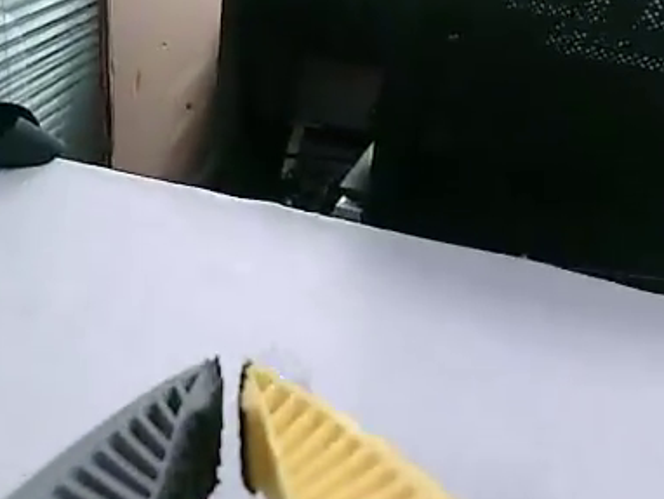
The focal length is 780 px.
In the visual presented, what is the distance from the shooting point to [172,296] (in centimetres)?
42.8

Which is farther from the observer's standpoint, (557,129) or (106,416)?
(557,129)

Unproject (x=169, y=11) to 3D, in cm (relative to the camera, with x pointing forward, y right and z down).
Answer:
(114.7, -24.3, -35.6)

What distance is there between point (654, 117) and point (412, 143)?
0.609 ft

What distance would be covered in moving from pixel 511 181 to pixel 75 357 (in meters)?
0.399

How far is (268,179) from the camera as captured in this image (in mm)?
1935

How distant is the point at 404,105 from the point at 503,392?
0.309m

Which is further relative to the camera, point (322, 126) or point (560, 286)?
point (322, 126)

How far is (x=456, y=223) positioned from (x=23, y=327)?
0.408 metres

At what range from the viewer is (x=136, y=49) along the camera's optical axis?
105.9 centimetres

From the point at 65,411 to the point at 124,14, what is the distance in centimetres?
77.3

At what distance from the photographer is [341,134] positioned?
1971 mm

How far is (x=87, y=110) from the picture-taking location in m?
1.016

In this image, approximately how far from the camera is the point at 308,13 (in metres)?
1.741

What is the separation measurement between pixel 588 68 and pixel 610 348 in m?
0.220

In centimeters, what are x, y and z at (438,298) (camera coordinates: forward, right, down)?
(46.6, 6.2, 2.8)

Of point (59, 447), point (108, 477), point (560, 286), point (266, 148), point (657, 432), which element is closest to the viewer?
point (108, 477)

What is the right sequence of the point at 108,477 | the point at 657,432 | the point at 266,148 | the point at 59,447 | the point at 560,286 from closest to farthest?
the point at 108,477 → the point at 59,447 → the point at 657,432 → the point at 560,286 → the point at 266,148

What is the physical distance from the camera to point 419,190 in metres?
0.694

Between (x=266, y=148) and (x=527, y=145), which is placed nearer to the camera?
(x=527, y=145)

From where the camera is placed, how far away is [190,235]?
18.98 inches

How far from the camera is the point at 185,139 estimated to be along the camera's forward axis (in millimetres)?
1334

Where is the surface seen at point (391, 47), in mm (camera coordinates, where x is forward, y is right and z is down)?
(612, 47, -158)
